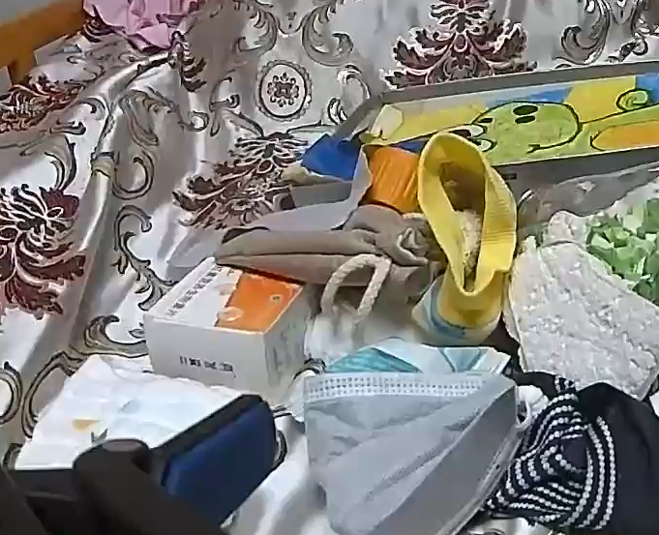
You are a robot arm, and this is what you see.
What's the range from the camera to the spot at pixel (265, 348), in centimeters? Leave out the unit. 36.5
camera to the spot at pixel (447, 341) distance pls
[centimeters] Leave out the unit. 34.5
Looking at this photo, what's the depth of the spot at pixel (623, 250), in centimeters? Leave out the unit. 31.7
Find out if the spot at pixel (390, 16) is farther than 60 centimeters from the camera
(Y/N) Y
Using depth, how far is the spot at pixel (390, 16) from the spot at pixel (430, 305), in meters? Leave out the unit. 0.535
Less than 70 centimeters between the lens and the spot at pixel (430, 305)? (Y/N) Y
